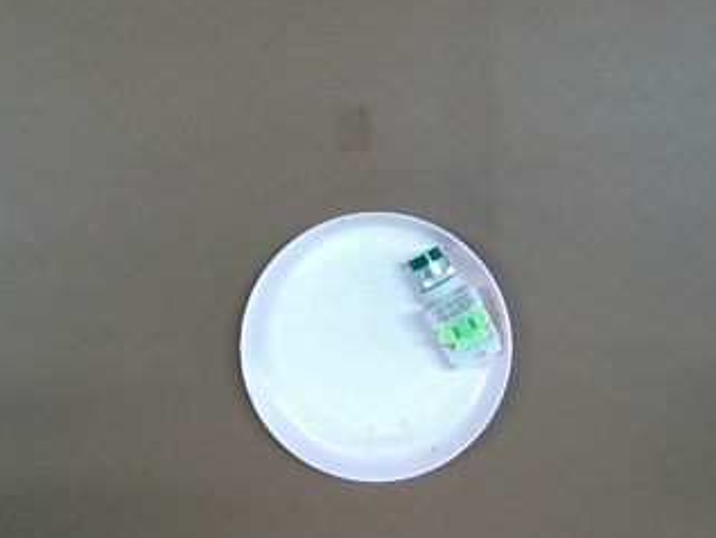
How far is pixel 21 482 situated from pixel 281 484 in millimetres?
185

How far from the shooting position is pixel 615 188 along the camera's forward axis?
0.61m

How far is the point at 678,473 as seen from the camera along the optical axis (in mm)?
615

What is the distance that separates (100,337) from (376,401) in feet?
0.65

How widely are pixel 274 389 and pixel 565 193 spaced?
0.787 feet

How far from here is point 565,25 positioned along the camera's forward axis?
0.60 metres

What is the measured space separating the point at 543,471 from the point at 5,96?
1.492 feet

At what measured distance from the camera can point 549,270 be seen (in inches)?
23.91

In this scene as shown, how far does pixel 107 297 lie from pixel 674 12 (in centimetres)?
43.2

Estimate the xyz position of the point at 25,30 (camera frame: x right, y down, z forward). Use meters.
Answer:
(-0.229, -0.164, 0.594)

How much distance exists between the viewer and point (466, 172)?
604mm

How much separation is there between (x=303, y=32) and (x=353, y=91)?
5.2 cm

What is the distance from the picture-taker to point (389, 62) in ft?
1.97

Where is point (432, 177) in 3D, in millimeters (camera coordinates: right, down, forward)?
(50, -62, 603)

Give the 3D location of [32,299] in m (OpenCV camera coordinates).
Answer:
(-0.228, 0.022, 0.601)

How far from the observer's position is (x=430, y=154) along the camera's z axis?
0.60 meters

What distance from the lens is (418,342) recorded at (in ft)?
1.98

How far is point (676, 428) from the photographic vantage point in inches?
24.14
